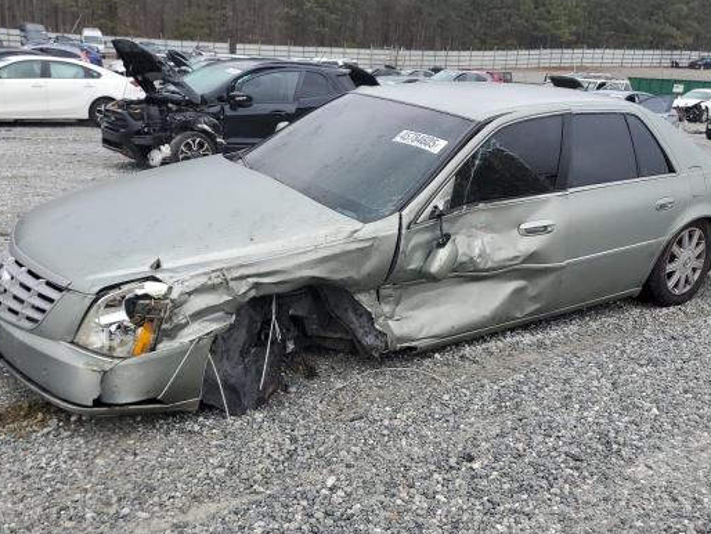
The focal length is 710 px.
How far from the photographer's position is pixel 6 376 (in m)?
3.64

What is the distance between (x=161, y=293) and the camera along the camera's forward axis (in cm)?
304

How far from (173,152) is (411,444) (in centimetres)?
683

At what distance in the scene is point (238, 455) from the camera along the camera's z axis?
10.2ft

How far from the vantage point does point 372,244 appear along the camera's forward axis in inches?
139

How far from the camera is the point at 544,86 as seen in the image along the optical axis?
517cm

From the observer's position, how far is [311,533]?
8.71 ft

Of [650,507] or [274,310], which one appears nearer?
[650,507]

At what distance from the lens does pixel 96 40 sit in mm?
44594

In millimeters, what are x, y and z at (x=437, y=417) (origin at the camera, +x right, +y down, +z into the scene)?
(406, 740, 3491)

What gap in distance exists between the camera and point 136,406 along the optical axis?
121 inches

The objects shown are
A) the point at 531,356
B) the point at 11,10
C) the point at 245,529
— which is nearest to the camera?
the point at 245,529

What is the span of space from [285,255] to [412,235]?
27.8 inches

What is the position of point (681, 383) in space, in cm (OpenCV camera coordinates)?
(186, 67, 399)

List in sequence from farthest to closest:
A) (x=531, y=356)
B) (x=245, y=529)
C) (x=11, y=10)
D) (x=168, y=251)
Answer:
1. (x=11, y=10)
2. (x=531, y=356)
3. (x=168, y=251)
4. (x=245, y=529)

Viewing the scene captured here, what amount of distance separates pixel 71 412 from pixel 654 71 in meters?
72.1

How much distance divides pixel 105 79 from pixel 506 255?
12414 mm

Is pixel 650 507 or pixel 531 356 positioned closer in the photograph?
pixel 650 507

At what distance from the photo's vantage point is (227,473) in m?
2.97

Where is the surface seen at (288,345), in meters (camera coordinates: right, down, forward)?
(-0.35, 0.40, 3.70)

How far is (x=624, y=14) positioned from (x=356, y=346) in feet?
274

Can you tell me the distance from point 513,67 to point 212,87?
61932mm

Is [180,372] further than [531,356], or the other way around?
[531,356]
